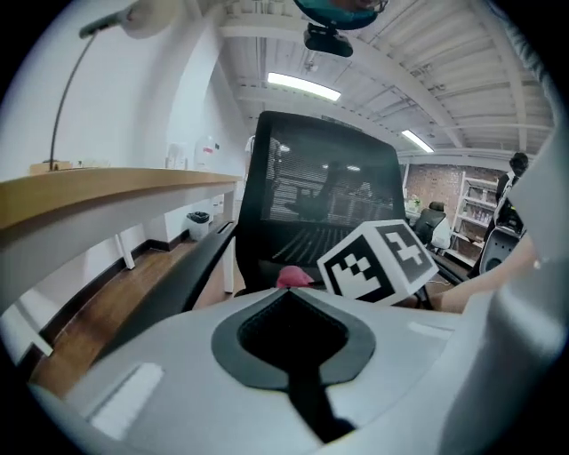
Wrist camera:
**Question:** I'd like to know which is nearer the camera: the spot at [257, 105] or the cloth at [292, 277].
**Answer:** cloth at [292, 277]

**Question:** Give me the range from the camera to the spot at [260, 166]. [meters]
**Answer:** 0.301

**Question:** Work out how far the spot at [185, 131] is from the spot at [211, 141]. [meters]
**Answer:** 0.715

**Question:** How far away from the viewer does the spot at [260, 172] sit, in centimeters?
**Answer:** 30.0

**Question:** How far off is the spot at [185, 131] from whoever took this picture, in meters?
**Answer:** 0.982

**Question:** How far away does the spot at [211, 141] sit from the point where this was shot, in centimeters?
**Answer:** 162.9

